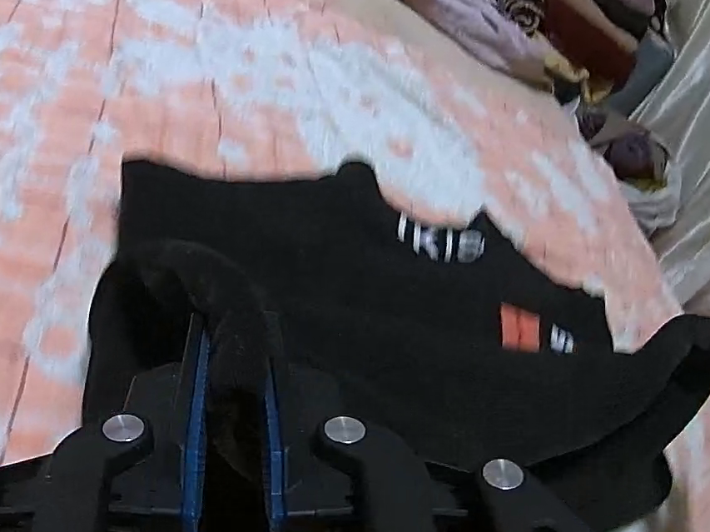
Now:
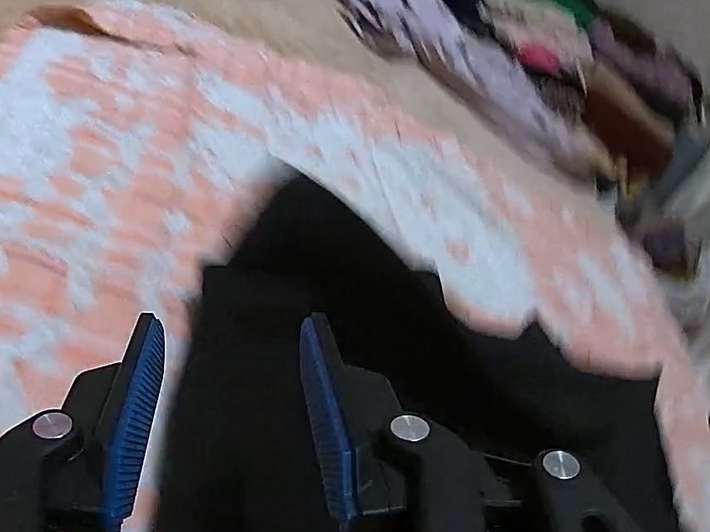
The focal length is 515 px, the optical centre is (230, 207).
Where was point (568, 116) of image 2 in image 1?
[525, 22]
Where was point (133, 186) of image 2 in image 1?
[59, 100]
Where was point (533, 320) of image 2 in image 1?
[482, 213]
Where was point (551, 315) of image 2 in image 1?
[502, 209]
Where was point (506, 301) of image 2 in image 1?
[453, 195]
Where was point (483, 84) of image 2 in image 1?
out of view
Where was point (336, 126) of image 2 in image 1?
[272, 32]
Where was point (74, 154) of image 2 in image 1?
[1, 76]
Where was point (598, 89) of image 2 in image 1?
out of view
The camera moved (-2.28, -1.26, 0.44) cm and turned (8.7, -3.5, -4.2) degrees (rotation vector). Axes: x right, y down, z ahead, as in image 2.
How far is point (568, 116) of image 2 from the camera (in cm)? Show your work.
Same point in image 1: (525, 22)
Lens distortion: too large to triangulate
Estimated depth ≈ 141.0 cm
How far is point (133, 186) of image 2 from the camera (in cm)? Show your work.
Same point in image 1: (59, 100)
Lens distortion: too large to triangulate
Estimated depth ≈ 29.6 cm
